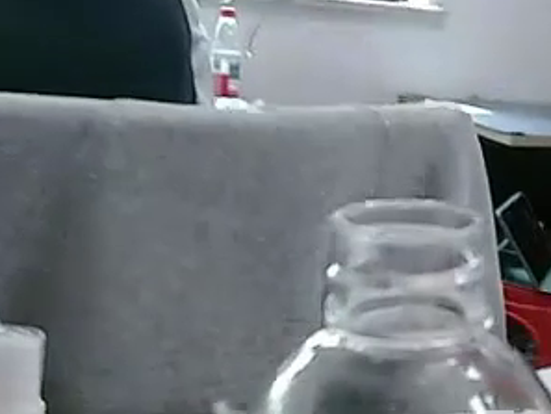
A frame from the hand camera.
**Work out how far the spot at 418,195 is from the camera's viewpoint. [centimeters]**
58.9 centimetres.

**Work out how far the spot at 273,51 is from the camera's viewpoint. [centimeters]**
223.7 centimetres.

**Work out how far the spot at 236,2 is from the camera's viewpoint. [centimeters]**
219.3 centimetres.

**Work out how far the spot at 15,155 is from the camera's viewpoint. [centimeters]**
47.9 centimetres.

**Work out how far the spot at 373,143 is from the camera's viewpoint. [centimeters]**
55.8 centimetres.

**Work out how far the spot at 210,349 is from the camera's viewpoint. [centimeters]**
52.0 centimetres.

